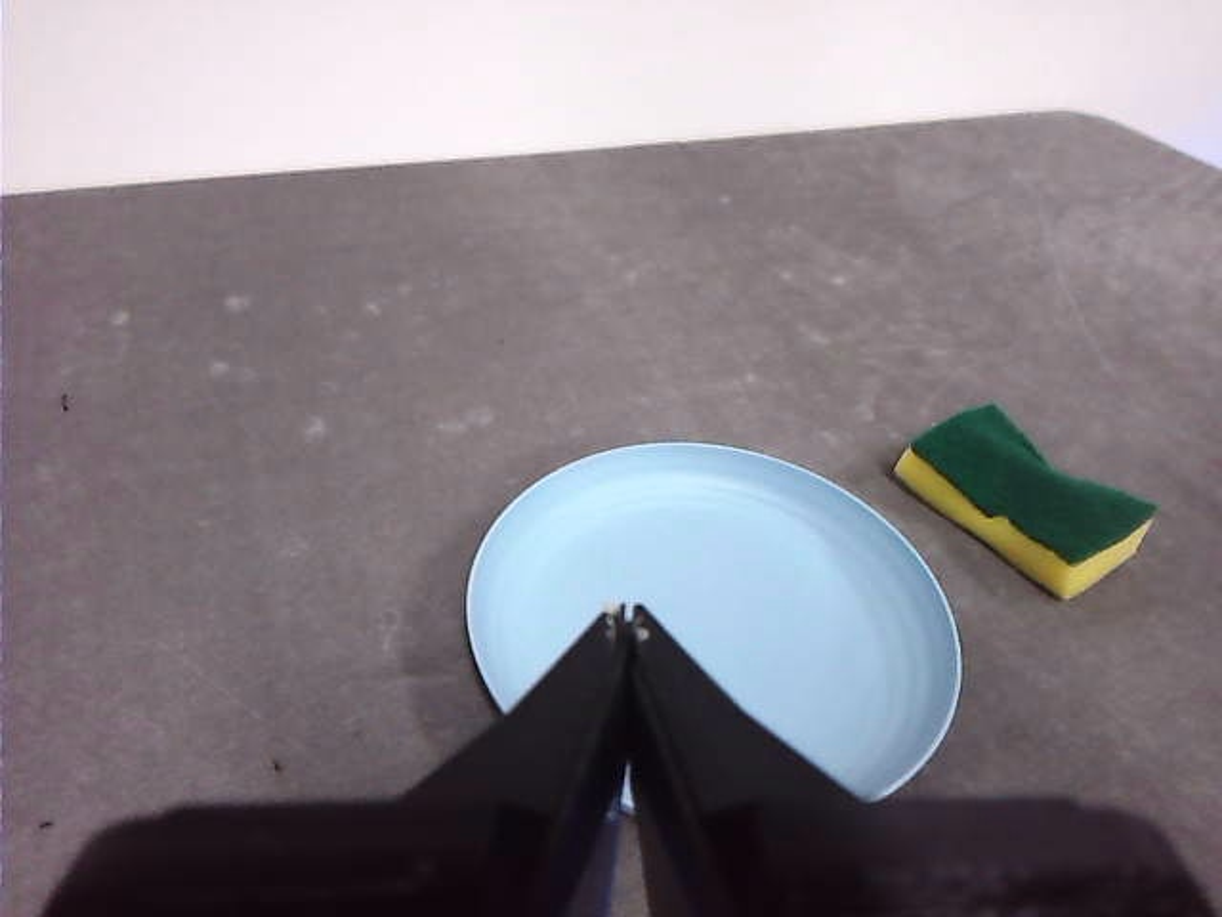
### Would a ruler show the sponge as wider than 80 mm?
nope

### Camera-to-sponge range?
around 413 mm

